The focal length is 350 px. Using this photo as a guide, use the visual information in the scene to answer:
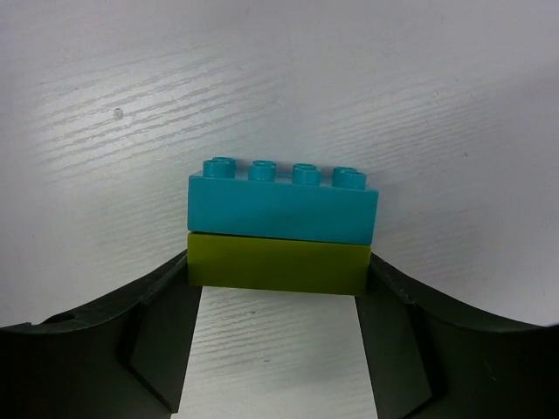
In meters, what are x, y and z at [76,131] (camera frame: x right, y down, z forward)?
(-0.083, -0.032, 0.142)

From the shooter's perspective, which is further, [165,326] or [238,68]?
[238,68]

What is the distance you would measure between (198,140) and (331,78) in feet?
0.195

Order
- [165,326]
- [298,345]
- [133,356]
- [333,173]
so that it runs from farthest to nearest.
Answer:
[298,345] > [333,173] > [165,326] > [133,356]

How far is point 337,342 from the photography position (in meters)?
0.158

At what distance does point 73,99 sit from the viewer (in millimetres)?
140

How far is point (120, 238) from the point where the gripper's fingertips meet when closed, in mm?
69

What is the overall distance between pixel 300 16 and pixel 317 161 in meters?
0.057

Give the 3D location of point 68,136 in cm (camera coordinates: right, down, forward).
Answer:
(-8.7, -3.0, 14.3)

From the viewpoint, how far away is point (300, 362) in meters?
0.160

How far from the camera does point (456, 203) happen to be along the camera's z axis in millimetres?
145

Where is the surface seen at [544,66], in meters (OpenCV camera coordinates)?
(0.106, -0.056, 0.135)

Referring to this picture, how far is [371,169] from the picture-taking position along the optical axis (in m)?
0.143

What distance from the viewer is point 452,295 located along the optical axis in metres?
0.153

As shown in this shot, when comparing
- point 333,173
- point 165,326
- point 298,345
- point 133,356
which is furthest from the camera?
point 298,345

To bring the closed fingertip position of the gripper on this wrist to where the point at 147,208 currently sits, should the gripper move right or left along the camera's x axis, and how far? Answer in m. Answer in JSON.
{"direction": "left", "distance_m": 0.056}

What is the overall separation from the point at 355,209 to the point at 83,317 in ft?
0.276

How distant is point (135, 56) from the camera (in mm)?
137

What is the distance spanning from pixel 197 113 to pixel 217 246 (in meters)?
0.057

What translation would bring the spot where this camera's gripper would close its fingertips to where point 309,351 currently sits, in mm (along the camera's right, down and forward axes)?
(15, 46, 10)

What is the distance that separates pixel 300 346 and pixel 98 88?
0.465 ft

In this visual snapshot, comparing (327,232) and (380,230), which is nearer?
(327,232)

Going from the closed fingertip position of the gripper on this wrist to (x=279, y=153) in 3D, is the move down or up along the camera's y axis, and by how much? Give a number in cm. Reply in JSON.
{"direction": "up", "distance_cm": 4.4}

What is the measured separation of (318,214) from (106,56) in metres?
0.106

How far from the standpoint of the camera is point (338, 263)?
0.119 meters

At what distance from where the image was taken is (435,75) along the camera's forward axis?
13.6cm
